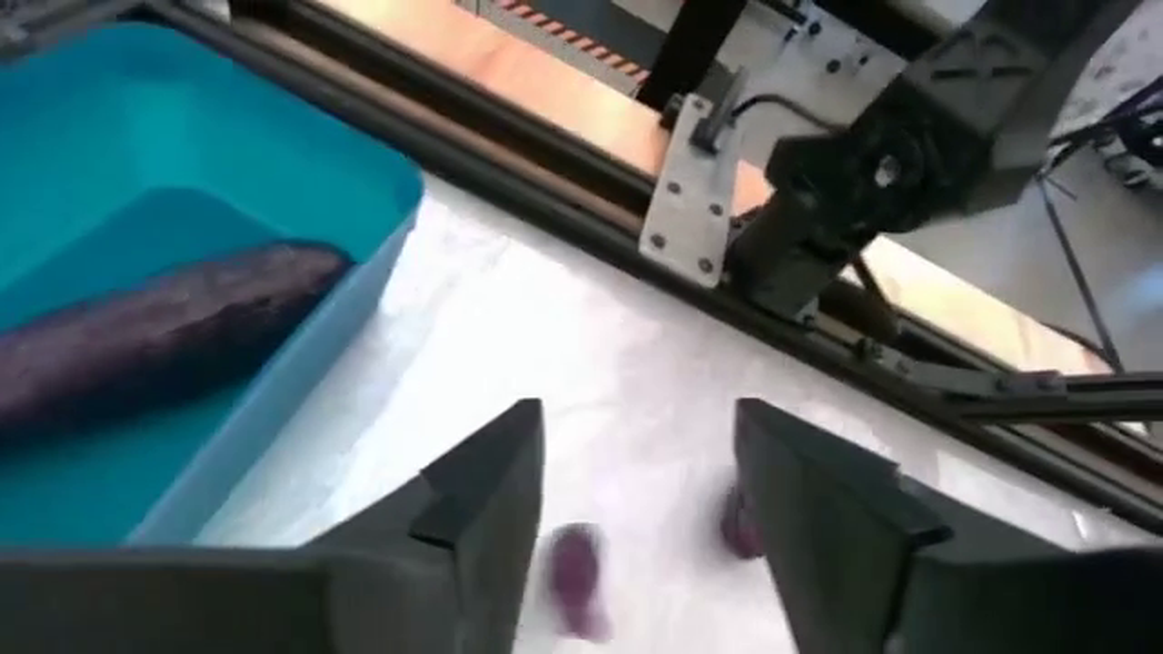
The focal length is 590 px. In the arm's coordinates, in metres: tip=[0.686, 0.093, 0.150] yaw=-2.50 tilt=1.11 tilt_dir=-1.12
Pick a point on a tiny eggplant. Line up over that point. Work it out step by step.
Tiny eggplant: pixel (576, 573)
Spot straight below the gripper: (480, 625)
Gap right in the picture ≈ 0.034 m
Gap up in the picture ≈ 0.021 m
Picture right, in the arm's axes = (cos(yaw), sin(yaw)) = (cos(-2.50), sin(-2.50)) = (-0.801, -0.598)
Picture up, in the arm's axes = (-sin(yaw), cos(yaw)) = (0.598, -0.801)
Move = gap right · picture right + gap up · picture up = 0.034 · (-0.801, -0.598) + 0.021 · (0.598, -0.801) = (-0.015, -0.037) m
New position = tip + move = (0.686, 0.093) + (-0.015, -0.037) = (0.671, 0.056) m
Length of the move = √((-0.015)² + (-0.037)²) = 0.040 m
Lined up to begin with (within 0.02 m)? 0.040 ≥ 0.02, so no
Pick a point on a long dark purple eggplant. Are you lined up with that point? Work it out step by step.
Long dark purple eggplant: pixel (173, 336)
Spot straight below the gripper: (480, 625)
Gap right in the picture ≈ -0.116 m
Gap up in the picture ≈ 0.063 m
Picture right, in the arm's axes = (cos(yaw), sin(yaw)) = (cos(-2.50), sin(-2.50)) = (-0.801, -0.598)
Picture up, in the arm's axes = (-sin(yaw), cos(yaw)) = (0.598, -0.801)
Move = gap right · picture right + gap up · picture up = -0.116 · (-0.801, -0.598) + 0.063 · (0.598, -0.801) = (0.131, 0.019) m
New position = tip + move = (0.686, 0.093) + (0.131, 0.019) = (0.817, 0.112) m
Length of the move = √(0.131² + 0.019²) = 0.132 m
Lined up (within 0.02 m)? 0.132 ≥ 0.02, so no
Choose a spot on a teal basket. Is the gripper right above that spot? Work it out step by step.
Teal basket: pixel (202, 202)
Spot straight below the gripper: (480, 625)
Gap right in the picture ≈ -0.144 m
Gap up in the picture ≈ 0.149 m
Picture right, in the arm's axes = (cos(yaw), sin(yaw)) = (cos(-2.50), sin(-2.50)) = (-0.801, -0.598)
Picture up, in the arm's axes = (-sin(yaw), cos(yaw)) = (0.598, -0.801)
Move = gap right · picture right + gap up · picture up = -0.144 · (-0.801, -0.598) + 0.149 · (0.598, -0.801) = (0.204, -0.033) m
New position = tip + move = (0.686, 0.093) + (0.204, -0.033) = (0.890, 0.060) m
Length of the move = √(0.204² + (-0.033)²) = 0.207 m
Lined up (within 0.02 m)? 0.207 ≥ 0.02, so no
